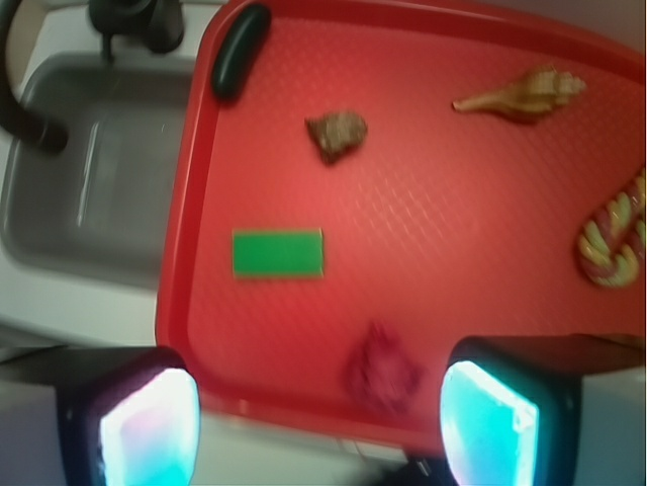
- Find the rock. Give the pixel, then the depth in centimetres.
- (x=338, y=134), 21.9 cm
- Now find how far the spot at pixel (x=627, y=241) is from the spot at pixel (x=126, y=234).
- 37.4 cm
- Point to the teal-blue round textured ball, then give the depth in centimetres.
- can't see any teal-blue round textured ball
